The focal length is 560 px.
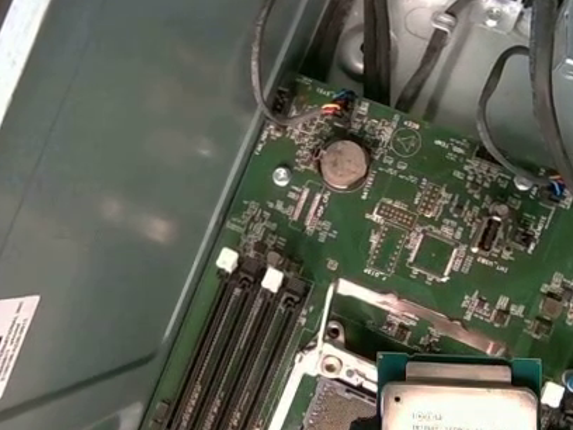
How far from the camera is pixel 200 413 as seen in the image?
0.24 meters

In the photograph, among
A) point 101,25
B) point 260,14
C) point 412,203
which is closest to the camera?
point 101,25

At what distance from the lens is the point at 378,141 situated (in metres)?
0.23

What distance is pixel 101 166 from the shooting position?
0.15m

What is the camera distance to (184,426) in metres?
0.24

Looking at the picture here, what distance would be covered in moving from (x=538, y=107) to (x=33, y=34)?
13.3 centimetres

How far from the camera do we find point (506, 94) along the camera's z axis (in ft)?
0.77

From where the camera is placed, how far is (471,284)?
21.9 centimetres

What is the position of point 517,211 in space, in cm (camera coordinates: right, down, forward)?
(9.3, -0.2, 21.7)

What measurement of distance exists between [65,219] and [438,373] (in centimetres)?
10.8

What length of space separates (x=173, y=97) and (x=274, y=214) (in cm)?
8.3

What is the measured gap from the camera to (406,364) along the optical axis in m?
0.15

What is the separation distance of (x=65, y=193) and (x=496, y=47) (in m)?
0.19

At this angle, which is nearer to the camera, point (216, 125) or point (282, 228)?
point (216, 125)

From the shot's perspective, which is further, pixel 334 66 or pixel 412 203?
pixel 334 66

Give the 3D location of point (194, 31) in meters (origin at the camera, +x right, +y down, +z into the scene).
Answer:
(-0.027, -0.054, 0.167)

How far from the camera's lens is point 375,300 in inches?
8.95

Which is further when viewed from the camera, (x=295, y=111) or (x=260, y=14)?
(x=295, y=111)

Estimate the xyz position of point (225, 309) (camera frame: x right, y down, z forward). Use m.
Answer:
(-0.025, 0.040, 0.238)

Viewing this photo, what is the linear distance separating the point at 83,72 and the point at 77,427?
0.421 ft

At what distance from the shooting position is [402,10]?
0.818 ft

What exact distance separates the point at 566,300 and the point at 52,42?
0.20 meters

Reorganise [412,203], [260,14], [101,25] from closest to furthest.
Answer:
[101,25], [260,14], [412,203]
